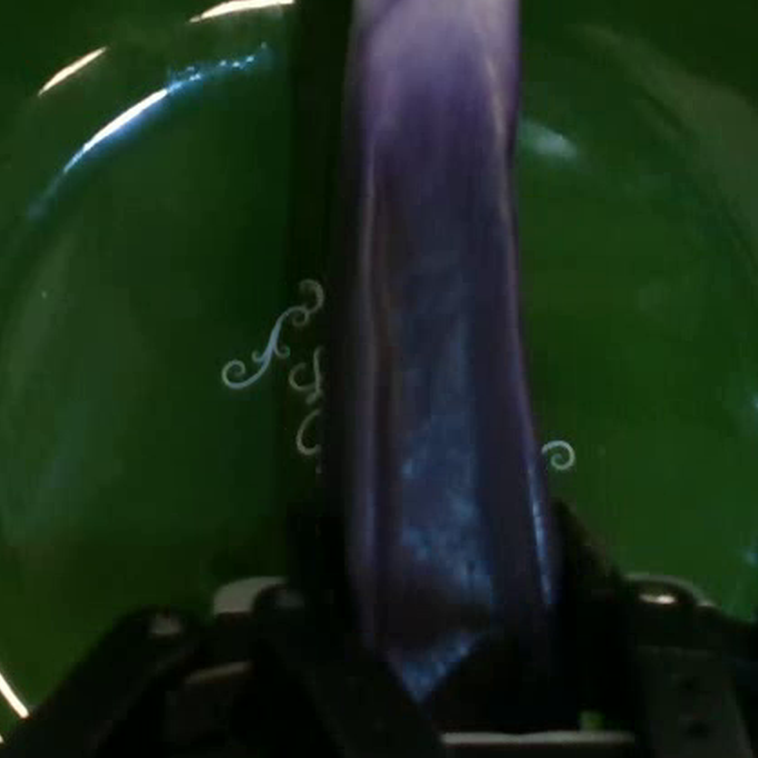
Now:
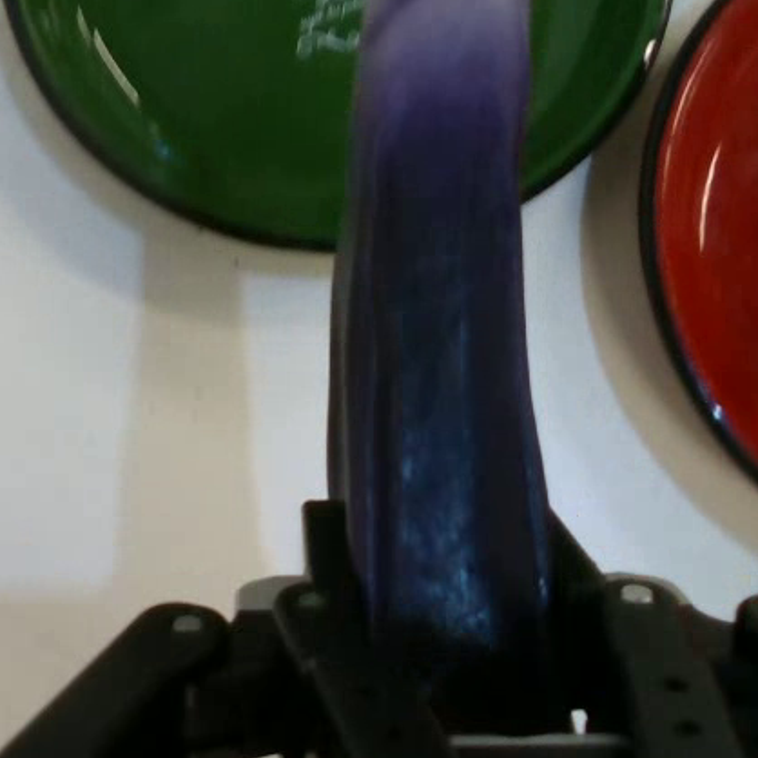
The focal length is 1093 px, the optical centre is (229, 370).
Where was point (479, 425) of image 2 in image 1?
moved
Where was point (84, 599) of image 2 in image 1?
out of view
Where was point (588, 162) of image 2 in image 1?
out of view
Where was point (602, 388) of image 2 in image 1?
out of view
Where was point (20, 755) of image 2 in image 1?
on the gripper
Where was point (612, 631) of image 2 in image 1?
on the gripper
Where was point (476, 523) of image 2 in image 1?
moved
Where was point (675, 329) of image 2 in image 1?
out of view
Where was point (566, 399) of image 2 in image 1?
out of view
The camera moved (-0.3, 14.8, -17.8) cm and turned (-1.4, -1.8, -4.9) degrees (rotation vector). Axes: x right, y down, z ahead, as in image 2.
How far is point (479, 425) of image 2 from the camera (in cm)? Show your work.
In image 1: it moved, so can't triangulate
Estimated depth: about 14.7 cm
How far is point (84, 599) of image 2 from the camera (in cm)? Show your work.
In image 1: out of view, so can't triangulate
Estimated depth: about 35.9 cm
